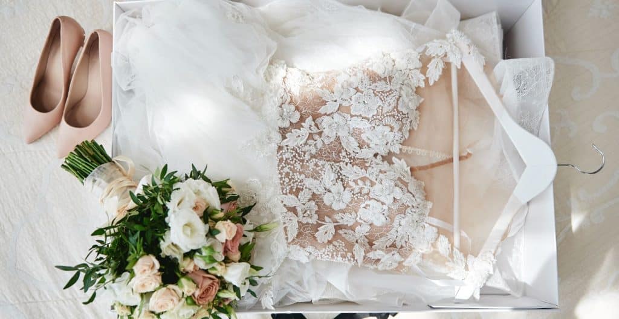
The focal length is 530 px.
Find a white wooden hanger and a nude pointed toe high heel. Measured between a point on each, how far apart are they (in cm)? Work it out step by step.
White wooden hanger: at (526, 151), depth ≈ 84.5 cm
Nude pointed toe high heel: at (52, 77), depth ≈ 105.1 cm
Gap in the image plane ≈ 86.1 cm
Depth gap = 105.1 - 84.5 = 20.6 cm
Straight-line distance = √(gap in the image plane² + depth gap²) = √(86.1² + 20.6²) = 88.5 cm
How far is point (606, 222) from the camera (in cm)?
99.2
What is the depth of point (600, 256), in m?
0.990
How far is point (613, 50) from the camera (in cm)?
101.0
